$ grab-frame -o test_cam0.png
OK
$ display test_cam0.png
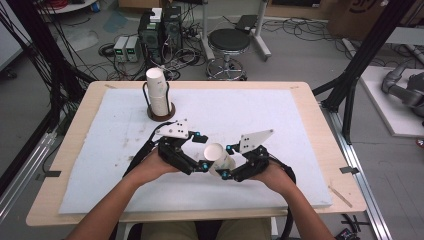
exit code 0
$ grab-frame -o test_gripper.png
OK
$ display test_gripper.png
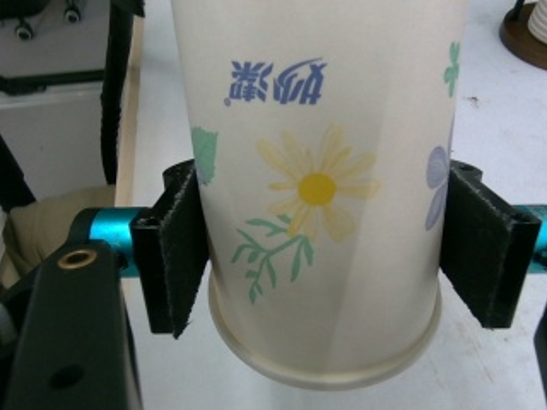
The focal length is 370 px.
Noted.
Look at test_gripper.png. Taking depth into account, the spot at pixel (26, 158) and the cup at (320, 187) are 1444 millimeters apart.
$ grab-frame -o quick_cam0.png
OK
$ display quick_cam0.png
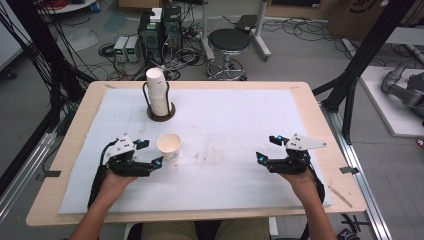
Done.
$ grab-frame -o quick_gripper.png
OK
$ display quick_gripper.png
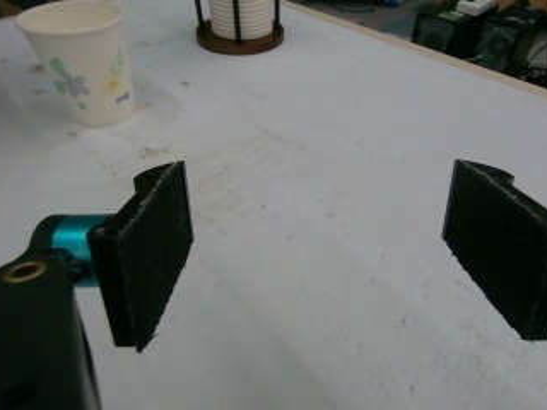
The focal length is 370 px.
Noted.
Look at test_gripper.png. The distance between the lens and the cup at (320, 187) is 73 millimeters.
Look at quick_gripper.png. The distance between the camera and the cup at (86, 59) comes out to 276 millimeters.
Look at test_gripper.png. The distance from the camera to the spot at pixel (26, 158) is 1250 millimeters.
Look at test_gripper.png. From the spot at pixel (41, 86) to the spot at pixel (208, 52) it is 1714 millimeters.
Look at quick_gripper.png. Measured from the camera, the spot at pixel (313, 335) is 184 millimeters away.
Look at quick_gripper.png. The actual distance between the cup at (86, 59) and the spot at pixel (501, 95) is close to 372 millimeters.
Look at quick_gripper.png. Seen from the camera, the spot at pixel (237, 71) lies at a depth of 395 millimeters.
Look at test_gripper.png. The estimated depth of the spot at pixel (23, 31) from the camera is 1664 millimeters.
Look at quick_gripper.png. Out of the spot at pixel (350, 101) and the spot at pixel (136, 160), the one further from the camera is the spot at pixel (350, 101).
